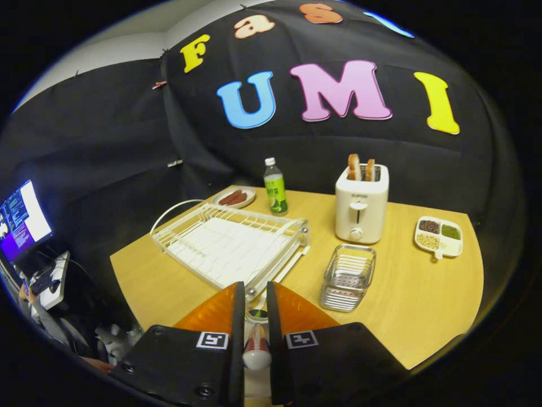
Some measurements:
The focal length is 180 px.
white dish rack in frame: Y
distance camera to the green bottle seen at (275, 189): 561 mm
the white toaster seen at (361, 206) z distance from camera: 343 mm
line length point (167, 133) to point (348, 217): 1188 mm
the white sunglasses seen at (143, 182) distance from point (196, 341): Not in this picture
